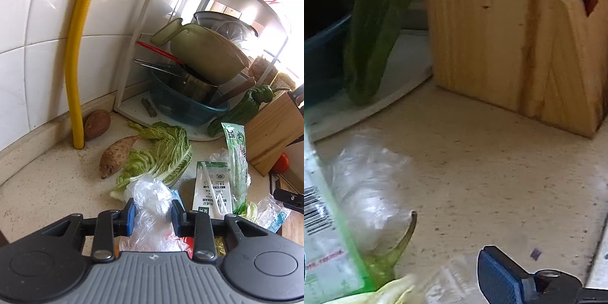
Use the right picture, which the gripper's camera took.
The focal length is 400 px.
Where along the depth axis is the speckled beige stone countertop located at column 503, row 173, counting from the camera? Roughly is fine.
Roughly 0.29 meters.
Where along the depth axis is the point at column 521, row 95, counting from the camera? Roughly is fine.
Roughly 0.31 meters.
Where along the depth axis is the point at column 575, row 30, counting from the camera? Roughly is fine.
Roughly 0.24 meters.
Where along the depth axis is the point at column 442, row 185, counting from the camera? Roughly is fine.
Roughly 0.29 meters.
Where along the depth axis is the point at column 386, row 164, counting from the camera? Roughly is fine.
Roughly 0.26 meters.
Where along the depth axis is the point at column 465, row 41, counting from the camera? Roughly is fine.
Roughly 0.31 meters.
